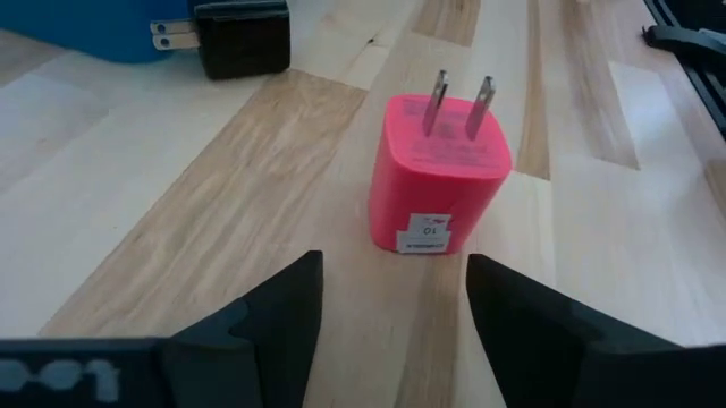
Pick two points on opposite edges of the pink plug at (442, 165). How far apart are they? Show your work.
Real size ≈ 4.6 cm
Endpoints: (430, 252), (452, 99)
Apparent size = √((452 − 430)² + (252 − 99)²) = 155 px
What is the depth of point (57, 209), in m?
0.107
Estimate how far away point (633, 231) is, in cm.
13.9
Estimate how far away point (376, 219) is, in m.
0.113
